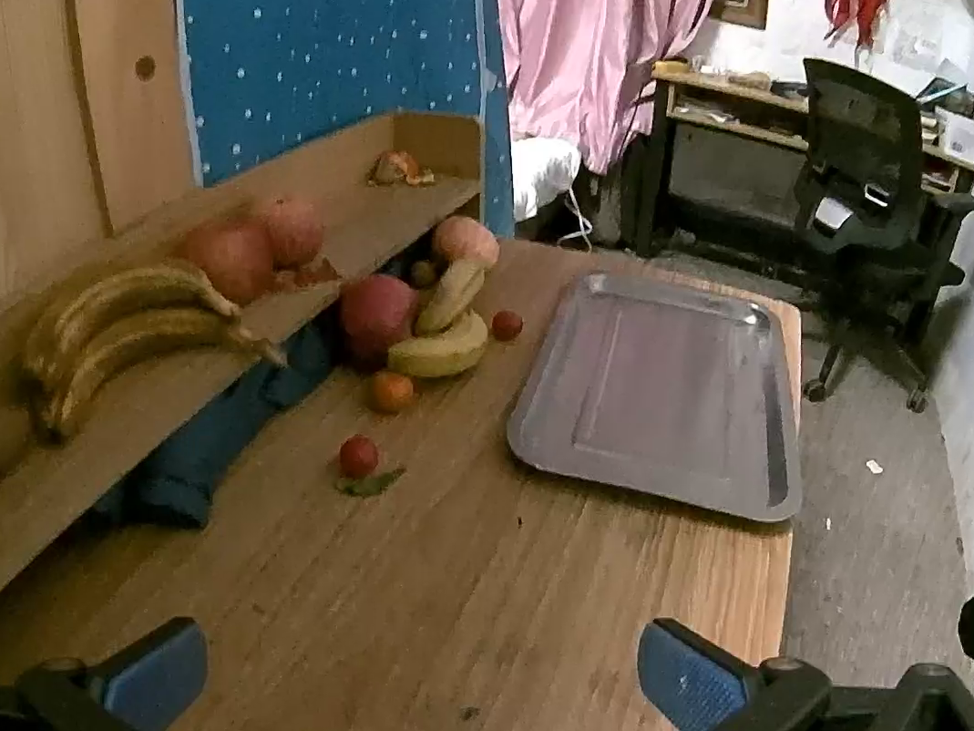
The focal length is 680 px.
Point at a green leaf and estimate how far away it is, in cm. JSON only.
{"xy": [374, 484], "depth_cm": 42.7}
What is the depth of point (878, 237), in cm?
141.3
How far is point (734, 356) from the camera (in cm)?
53.7
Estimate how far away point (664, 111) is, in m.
1.992
